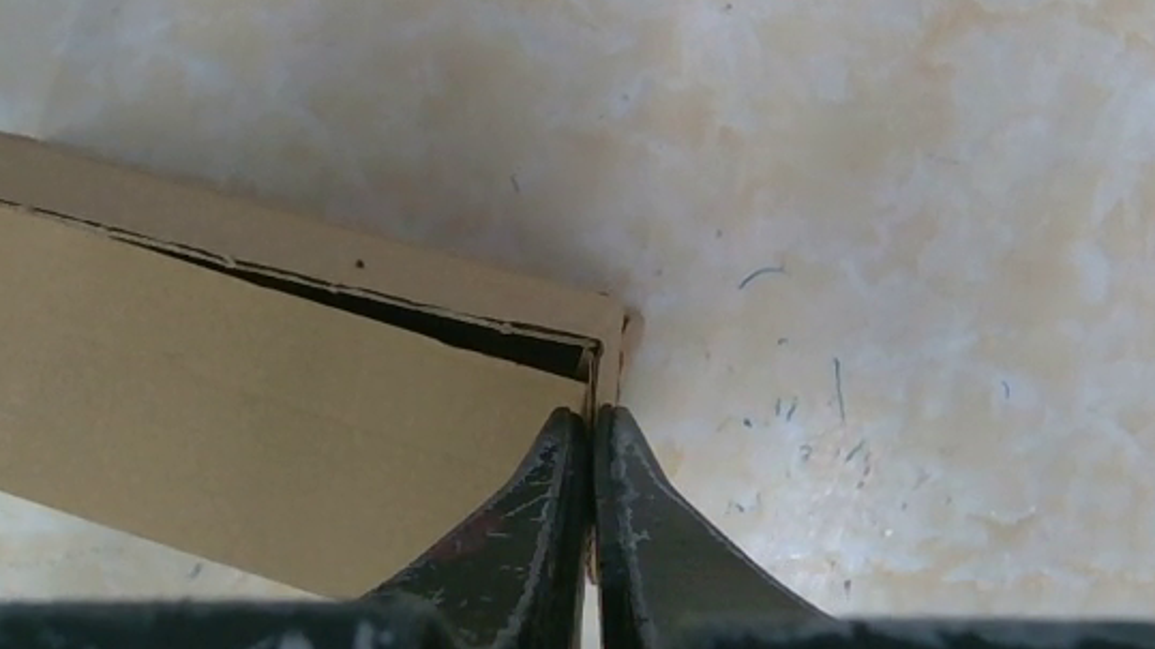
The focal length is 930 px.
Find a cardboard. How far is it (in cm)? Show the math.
Location: (228, 375)
Endpoints: (83, 516), (174, 183)
Size in pixels = √((174 − 83)² + (516 − 183)²) = 345 px
Physical size ≈ 7.2 cm
Depth = focal length × physical size ÷ size in pixels = 930 × 7.2 ÷ 345 = 19.4 cm
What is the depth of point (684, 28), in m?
0.372
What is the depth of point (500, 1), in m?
0.374
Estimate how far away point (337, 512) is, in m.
0.183
